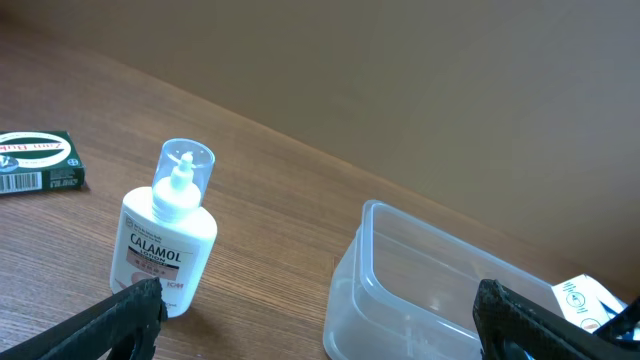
Compared with the small white Calamol bottle, the container near 410,273 is, in distance from the camera, farther.
From the camera's view, relative to the small green box near 41,164, the container near 410,273 is on the right.
To reach the small green box near 41,164, the small white Calamol bottle would have to move horizontally in the image, toward the left.
In image terms, the vertical direction the small green box near 41,164 must move to reach the container near 410,273 is down.
